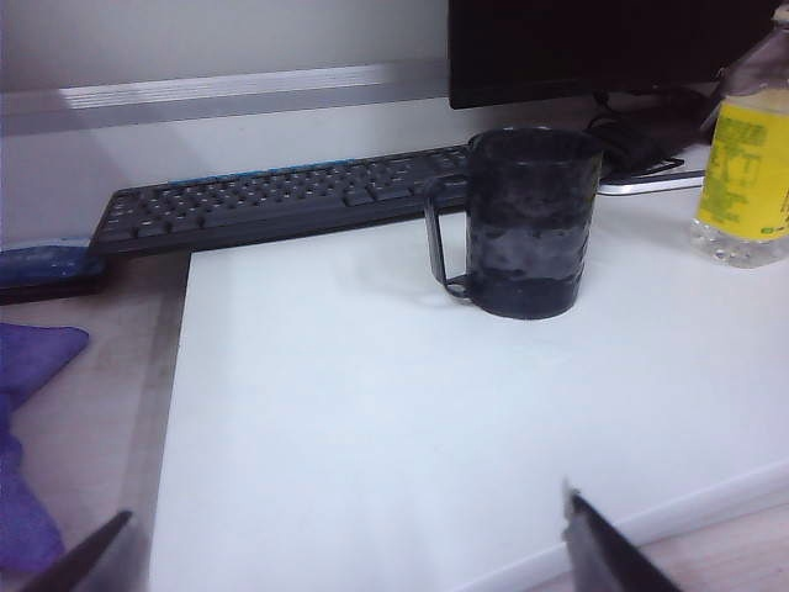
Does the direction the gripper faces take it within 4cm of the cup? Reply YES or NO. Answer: NO
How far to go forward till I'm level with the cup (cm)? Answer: 22.9
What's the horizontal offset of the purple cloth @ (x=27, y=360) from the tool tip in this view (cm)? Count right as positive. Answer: -25.4
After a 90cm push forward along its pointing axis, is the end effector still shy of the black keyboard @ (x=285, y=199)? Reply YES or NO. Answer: NO
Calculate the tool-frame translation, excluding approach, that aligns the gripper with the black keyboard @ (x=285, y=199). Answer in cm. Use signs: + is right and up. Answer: (-9.6, -7.8)
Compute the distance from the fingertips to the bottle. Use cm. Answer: 37.5
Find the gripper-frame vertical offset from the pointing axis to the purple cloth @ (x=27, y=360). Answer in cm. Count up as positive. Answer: -14.7
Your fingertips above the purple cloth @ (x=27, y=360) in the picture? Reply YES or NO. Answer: NO
